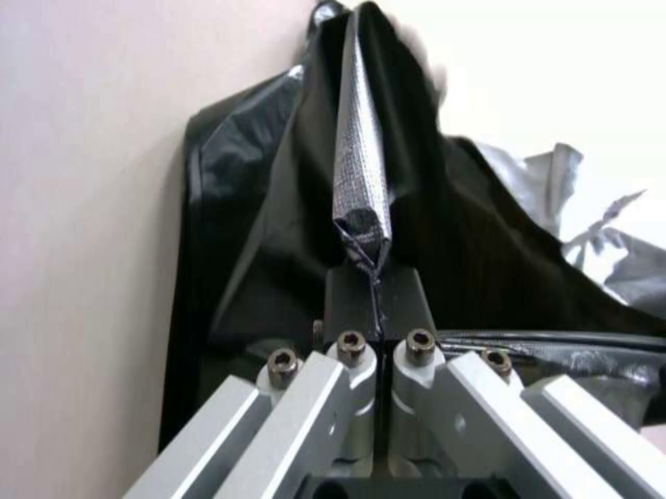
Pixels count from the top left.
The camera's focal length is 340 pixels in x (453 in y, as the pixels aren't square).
**How far does the surface at (80,352) lie from the point of view of this shot?**
28.6 cm.

**What's the camera's distance to the surface at (103,270)?**
28.8 cm.

**Roughly how far is the surface at (271,106) from the surface at (103,270) in the actual scene?**
17.9 cm.

